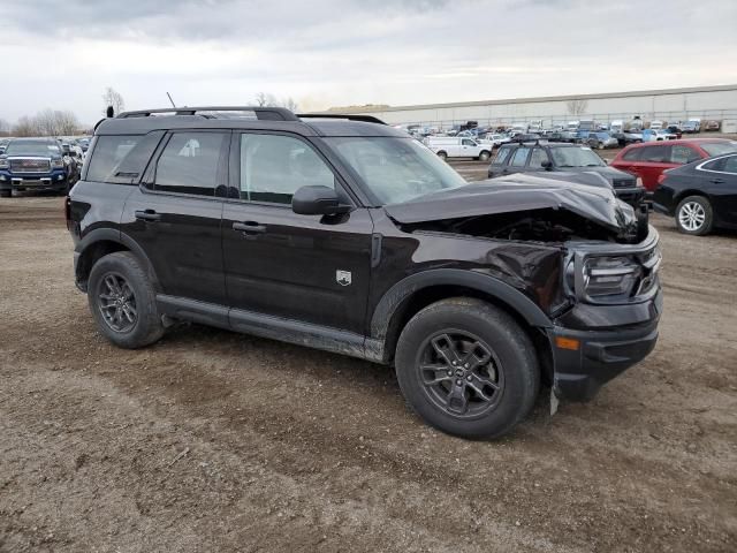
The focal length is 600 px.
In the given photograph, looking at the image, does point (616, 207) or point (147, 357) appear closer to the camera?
point (616, 207)

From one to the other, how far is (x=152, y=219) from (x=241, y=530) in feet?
9.20

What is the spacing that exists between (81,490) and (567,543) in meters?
2.44

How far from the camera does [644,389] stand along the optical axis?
14.1 ft

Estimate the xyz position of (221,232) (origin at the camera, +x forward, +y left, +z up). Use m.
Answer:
(4.39, 1.08, 0.32)

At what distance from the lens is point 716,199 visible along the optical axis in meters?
10.3

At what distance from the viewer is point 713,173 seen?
410 inches

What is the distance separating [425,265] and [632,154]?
12.5 metres

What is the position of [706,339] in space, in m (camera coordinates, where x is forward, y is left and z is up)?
(5.34, -3.01, -0.56)

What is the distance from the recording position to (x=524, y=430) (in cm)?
377

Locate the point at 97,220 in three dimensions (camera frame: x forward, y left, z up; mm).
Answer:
(5148, 2329, 480)

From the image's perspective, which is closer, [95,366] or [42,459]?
[42,459]

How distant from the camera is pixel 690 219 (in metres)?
10.8

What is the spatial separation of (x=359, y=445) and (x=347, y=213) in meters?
1.44

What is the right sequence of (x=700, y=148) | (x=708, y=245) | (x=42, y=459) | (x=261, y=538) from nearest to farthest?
1. (x=261, y=538)
2. (x=42, y=459)
3. (x=708, y=245)
4. (x=700, y=148)

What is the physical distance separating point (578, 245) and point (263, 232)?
6.88ft

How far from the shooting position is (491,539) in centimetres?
274

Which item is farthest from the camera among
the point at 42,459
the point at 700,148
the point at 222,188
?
the point at 700,148

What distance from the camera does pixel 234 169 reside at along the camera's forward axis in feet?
14.6

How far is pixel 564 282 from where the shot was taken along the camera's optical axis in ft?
10.5

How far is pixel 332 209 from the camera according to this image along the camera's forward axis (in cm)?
374

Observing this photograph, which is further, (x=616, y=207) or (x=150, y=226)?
(x=150, y=226)

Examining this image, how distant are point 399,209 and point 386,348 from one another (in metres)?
0.90
